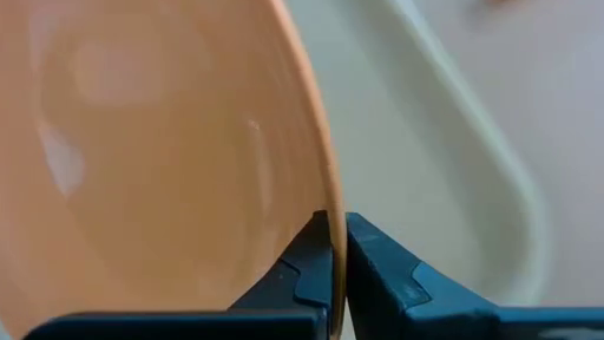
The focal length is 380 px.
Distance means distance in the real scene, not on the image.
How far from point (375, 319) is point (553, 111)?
0.214m

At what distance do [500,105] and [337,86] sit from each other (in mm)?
103

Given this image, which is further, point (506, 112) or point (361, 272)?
point (506, 112)

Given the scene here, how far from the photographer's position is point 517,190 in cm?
22.2

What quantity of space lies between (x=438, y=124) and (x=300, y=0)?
0.440 ft

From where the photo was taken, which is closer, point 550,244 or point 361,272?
point 361,272

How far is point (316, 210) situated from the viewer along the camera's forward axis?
4.23 inches

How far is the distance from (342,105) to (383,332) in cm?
20.5

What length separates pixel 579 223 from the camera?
0.690ft

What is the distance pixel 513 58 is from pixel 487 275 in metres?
0.134

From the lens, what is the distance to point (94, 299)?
0.147 meters

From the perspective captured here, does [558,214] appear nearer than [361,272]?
No

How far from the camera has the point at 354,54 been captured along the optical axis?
265 mm

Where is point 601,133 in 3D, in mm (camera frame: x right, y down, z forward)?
(174, -21, 215)

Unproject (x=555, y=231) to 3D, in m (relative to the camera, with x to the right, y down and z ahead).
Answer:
(0.145, 0.035, 0.214)

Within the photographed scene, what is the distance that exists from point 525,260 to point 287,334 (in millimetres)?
227

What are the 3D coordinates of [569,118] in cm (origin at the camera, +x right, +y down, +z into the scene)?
(15.8, -3.0, 22.0)

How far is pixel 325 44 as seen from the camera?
0.268 meters

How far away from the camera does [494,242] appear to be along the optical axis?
0.724ft

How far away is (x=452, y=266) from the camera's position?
22.5cm

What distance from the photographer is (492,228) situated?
0.222 m
